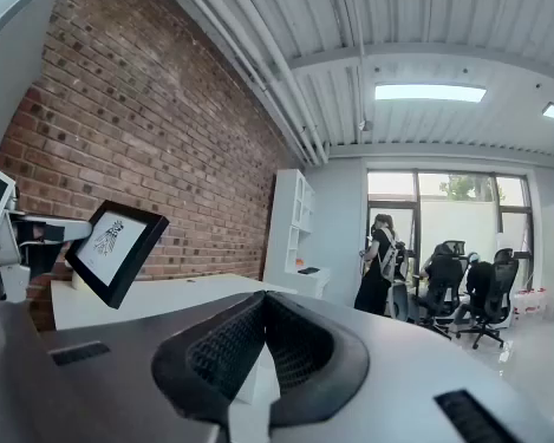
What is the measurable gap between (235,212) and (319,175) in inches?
81.07

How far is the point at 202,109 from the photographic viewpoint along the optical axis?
3.461ft

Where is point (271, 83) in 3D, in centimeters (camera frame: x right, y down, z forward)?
(-4.3, -129.5, 140.2)

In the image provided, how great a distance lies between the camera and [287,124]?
2.037 m

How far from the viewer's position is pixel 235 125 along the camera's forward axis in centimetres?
139.8

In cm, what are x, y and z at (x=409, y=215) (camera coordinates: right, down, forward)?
(230.8, -7.0, 274.6)

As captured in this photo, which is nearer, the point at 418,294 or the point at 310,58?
the point at 310,58

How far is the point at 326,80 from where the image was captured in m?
1.674

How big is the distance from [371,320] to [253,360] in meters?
0.075

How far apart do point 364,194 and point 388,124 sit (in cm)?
114.4

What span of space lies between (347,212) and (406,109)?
173.5cm

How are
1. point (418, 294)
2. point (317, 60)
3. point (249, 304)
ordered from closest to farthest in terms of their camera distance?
point (249, 304), point (317, 60), point (418, 294)

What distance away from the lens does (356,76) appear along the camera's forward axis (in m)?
1.528

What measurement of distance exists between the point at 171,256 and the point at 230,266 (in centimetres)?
60.9

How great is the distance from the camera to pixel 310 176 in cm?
313.4

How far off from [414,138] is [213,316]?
3513mm

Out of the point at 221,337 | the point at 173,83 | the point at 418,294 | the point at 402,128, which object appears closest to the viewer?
the point at 221,337

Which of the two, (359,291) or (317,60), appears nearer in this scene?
(317,60)

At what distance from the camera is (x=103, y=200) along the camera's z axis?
0.602 metres

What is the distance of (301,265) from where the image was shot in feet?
8.521

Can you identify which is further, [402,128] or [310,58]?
[402,128]

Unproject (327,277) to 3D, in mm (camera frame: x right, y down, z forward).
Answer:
(672, 737, 2297)

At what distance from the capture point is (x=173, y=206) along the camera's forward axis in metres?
0.963
